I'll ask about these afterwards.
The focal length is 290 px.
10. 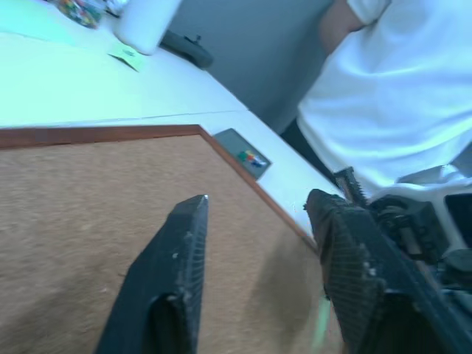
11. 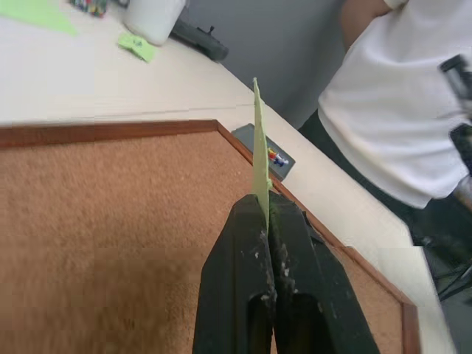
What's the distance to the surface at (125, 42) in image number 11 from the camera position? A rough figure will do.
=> 40 centimetres.
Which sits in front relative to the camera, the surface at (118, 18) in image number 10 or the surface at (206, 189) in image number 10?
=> The surface at (206, 189) in image number 10.
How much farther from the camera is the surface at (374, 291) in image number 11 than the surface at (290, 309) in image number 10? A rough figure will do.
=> 4 centimetres.
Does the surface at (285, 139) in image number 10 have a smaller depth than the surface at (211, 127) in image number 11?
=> No.
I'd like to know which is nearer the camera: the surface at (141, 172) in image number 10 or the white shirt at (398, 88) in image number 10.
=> The surface at (141, 172) in image number 10.
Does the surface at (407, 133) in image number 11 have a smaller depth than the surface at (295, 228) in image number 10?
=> No.
